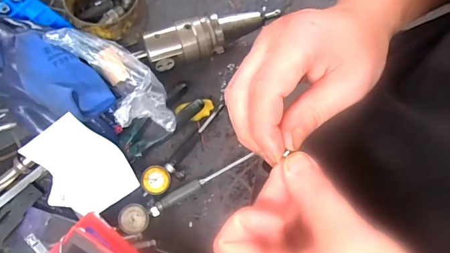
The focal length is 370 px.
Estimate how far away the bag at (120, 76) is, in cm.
51.6
